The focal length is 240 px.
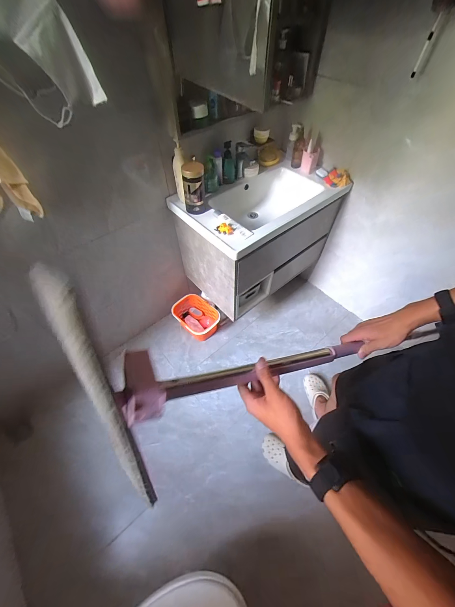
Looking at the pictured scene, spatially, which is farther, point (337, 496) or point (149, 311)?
point (149, 311)

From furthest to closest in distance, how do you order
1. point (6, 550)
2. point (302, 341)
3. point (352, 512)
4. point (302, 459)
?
1. point (302, 341)
2. point (6, 550)
3. point (302, 459)
4. point (352, 512)

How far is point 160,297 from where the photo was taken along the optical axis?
1.61 meters

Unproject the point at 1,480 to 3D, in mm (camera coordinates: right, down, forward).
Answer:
(-1052, 821, 1140)

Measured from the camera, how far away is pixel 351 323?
5.446 feet

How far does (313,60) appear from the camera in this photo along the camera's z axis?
1.03 meters

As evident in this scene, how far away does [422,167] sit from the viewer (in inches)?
38.18

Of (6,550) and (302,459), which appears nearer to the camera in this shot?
(302,459)

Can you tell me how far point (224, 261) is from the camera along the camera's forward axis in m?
1.09

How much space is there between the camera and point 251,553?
1.03 meters

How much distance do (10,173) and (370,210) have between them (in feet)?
4.72

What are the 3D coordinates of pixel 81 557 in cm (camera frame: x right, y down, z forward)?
(-63.1, 109.8, 106.1)

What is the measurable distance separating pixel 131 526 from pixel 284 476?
0.71 m

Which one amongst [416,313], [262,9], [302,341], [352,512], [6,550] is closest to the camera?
[352,512]

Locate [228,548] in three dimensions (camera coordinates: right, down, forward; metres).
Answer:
(0.006, 1.039, 1.040)

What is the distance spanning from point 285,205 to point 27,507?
195.7cm

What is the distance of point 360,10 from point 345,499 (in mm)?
1465

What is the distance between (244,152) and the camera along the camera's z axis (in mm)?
1203

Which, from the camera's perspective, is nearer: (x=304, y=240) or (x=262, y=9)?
(x=262, y=9)

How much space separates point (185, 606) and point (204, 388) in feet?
2.56

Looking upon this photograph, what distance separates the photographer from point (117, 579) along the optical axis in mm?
990

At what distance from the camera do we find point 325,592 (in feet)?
3.18

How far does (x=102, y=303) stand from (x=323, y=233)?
1.34 metres
